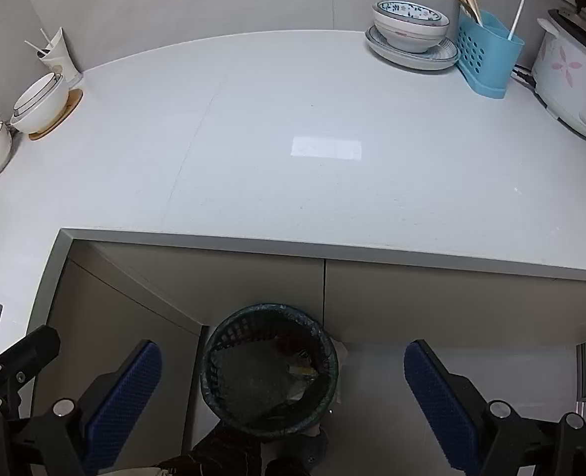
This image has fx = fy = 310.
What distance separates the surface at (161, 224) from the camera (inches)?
14in
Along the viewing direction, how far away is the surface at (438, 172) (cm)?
37cm
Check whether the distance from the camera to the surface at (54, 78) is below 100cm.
yes
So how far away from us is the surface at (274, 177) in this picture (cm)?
38cm
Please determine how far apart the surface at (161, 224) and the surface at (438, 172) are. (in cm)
37cm
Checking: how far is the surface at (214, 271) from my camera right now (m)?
0.52m
